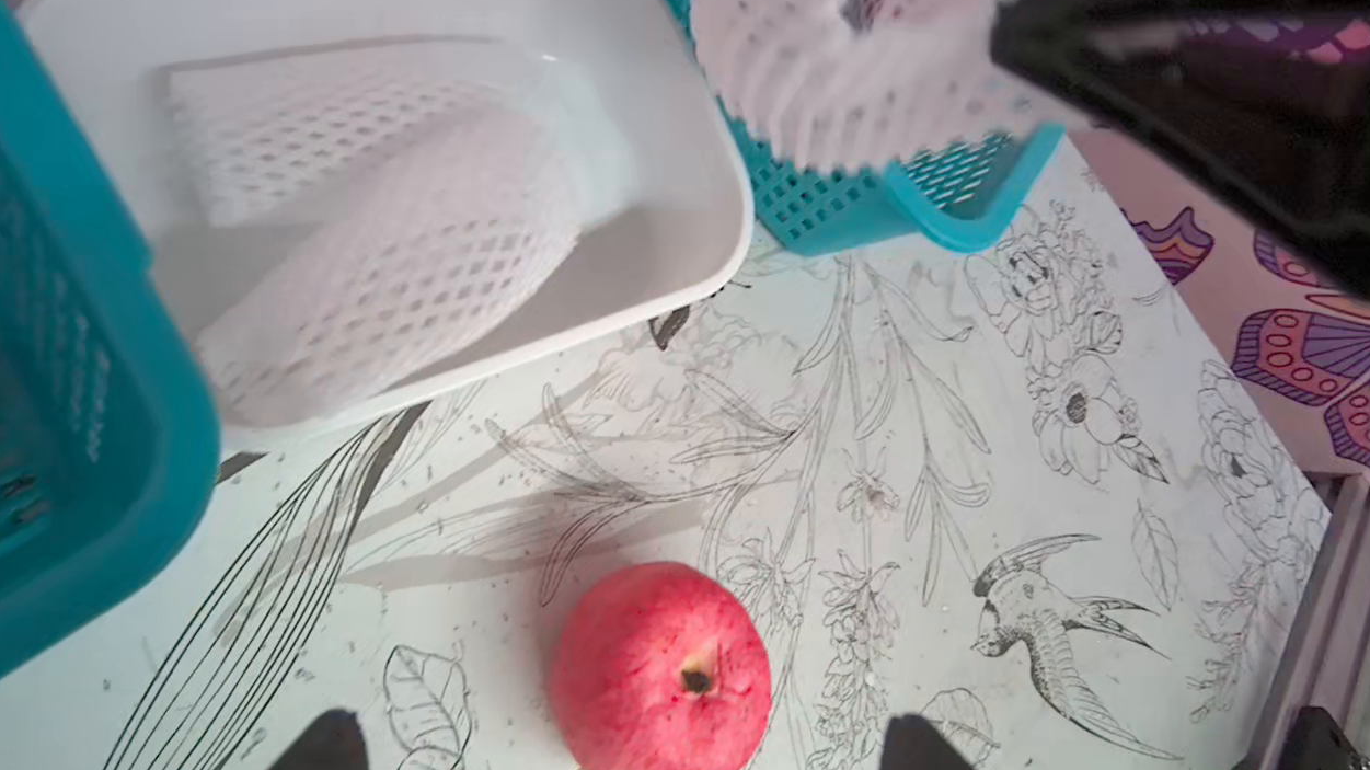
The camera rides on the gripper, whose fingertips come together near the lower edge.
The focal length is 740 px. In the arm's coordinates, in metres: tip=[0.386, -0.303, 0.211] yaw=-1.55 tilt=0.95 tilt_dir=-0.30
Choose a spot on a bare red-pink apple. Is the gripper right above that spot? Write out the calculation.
Bare red-pink apple: pixel (659, 687)
Where the gripper would land: (407, 709)
Offset right in the image ≈ 0.067 m
Offset up in the image ≈ 0.007 m
Image right, in the arm's axes = (cos(yaw), sin(yaw)) = (cos(-1.55), sin(-1.55)) = (0.021, -1.000)
Image up, in the arm's axes = (-sin(yaw), cos(yaw)) = (1.000, 0.021)
Move = offset right × image right + offset up × image up = 0.067 × (0.021, -1.000) + 0.007 × (1.000, 0.021) = (0.008, -0.067) m
New position = tip + move = (0.386, -0.303) + (0.008, -0.067) = (0.394, -0.370) m
Distance to move = √(0.008² + (-0.067)²) = 0.067 m
Lined up (within 0.02 m)? 0.067 ≥ 0.02, so no
